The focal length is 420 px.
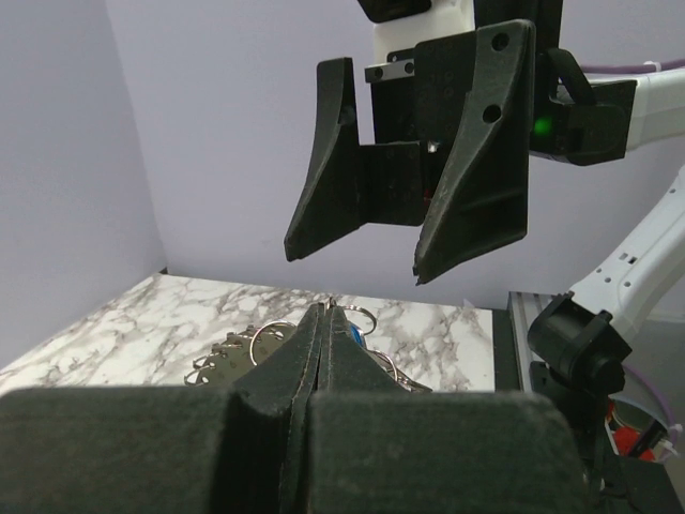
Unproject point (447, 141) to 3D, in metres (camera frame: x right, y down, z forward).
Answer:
(0.055, -0.065, 0.226)

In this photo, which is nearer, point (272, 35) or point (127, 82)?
point (272, 35)

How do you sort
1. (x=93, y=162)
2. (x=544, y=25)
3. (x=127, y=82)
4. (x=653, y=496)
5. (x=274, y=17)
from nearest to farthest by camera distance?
1. (x=544, y=25)
2. (x=653, y=496)
3. (x=274, y=17)
4. (x=93, y=162)
5. (x=127, y=82)

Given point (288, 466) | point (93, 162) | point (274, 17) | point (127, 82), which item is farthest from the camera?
point (127, 82)

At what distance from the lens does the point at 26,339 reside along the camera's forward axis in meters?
0.664

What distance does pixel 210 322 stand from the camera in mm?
727

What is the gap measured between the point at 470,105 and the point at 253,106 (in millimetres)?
649

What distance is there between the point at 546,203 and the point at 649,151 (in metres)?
0.158

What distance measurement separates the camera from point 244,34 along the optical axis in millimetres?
711

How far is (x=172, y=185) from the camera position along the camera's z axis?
0.879 metres

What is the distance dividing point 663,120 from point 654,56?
13.80 inches

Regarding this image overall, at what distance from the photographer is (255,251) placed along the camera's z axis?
88.4 cm

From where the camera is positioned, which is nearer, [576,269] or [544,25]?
[544,25]

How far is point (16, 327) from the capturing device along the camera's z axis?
65.0 cm

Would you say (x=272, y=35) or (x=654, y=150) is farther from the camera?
(x=272, y=35)

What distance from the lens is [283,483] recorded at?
6.1 centimetres

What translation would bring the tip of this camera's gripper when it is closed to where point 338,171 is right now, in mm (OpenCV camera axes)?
(3, -69, 87)

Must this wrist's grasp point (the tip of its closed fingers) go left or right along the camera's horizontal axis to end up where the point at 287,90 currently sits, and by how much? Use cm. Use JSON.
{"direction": "left", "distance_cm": 9.5}

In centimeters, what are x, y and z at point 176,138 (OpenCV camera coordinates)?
(-33.7, -24.6, 83.1)

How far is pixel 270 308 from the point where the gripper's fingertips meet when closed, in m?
0.631

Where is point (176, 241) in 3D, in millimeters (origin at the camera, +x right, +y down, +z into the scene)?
(-380, -46, 937)

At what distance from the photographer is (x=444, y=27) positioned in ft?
0.751

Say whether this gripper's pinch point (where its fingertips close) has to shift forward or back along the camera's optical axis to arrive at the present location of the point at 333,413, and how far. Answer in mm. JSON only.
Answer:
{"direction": "back", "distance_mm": 116}

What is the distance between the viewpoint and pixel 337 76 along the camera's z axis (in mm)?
237

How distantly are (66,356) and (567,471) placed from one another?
2.550 feet

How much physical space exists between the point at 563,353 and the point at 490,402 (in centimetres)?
45.0

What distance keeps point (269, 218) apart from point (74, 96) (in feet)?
1.278
